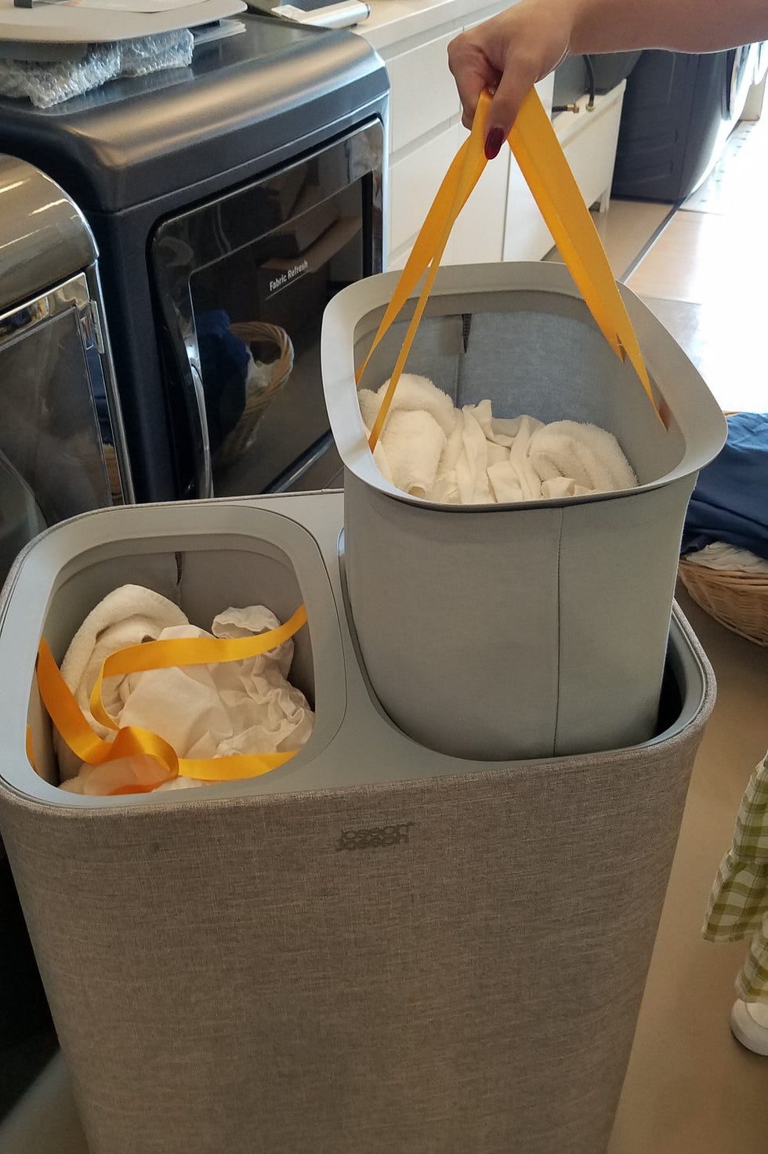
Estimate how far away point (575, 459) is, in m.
0.701
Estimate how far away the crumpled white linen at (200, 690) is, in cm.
76.0
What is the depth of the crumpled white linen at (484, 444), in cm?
70.8
